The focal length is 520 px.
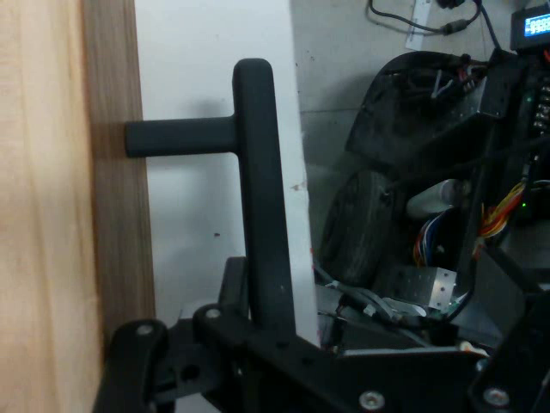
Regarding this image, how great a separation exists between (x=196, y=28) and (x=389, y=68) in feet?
1.566

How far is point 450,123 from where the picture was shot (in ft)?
1.984

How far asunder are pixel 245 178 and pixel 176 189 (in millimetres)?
82

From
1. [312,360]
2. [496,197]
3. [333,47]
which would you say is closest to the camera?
[312,360]

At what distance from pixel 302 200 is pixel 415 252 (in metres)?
0.401

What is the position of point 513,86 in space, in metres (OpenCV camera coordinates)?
(0.250, -0.125, 0.551)

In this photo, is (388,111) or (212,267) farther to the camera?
(388,111)

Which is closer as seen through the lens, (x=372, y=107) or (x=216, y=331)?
(x=216, y=331)

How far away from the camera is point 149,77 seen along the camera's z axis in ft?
0.823

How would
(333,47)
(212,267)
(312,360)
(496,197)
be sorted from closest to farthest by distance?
(312,360), (212,267), (496,197), (333,47)

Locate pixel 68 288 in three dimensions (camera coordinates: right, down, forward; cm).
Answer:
(-4.4, 1.8, 11.1)

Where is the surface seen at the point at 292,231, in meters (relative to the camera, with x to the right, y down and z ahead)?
(0.008, 0.013, 0.250)

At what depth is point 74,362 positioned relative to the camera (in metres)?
0.111

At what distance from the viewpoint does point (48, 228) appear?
0.110 m

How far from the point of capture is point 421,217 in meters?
0.630

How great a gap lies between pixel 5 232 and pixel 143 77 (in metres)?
0.157

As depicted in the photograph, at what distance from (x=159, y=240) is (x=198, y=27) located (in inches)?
4.16

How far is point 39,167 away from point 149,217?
13.0cm

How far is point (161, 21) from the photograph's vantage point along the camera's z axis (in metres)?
0.254

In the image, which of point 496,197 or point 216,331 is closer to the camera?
point 216,331

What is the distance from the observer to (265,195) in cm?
17.0

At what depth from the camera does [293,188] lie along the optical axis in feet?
0.826

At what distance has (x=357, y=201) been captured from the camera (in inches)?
26.83
